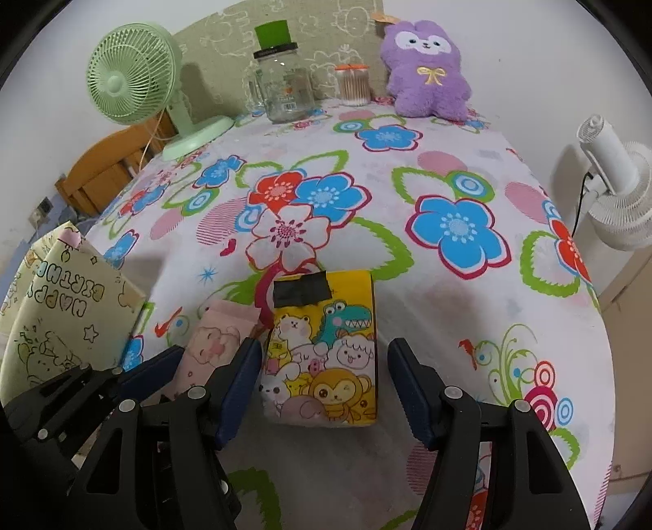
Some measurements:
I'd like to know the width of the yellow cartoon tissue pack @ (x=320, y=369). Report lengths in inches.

approximately 1.9 in

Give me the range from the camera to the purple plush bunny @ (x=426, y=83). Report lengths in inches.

approximately 10.1 in

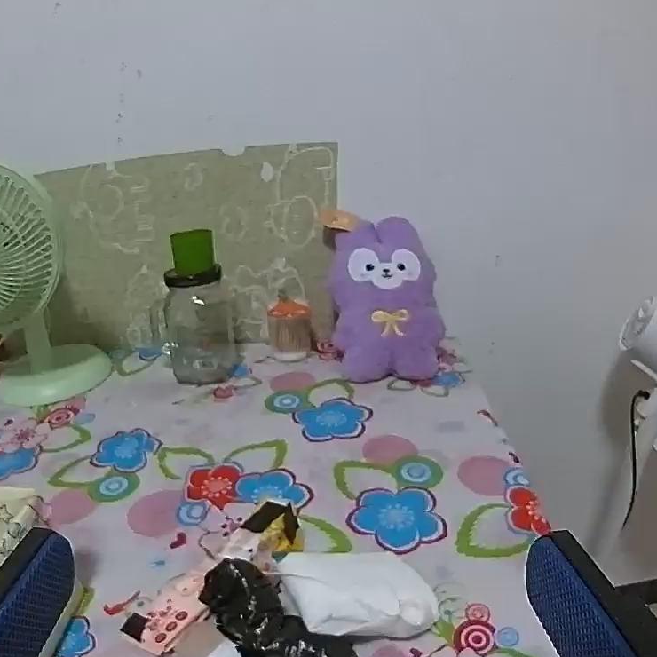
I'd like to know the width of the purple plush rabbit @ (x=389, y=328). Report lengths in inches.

approximately 4.8 in

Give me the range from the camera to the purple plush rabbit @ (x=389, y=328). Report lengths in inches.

approximately 25.1 in

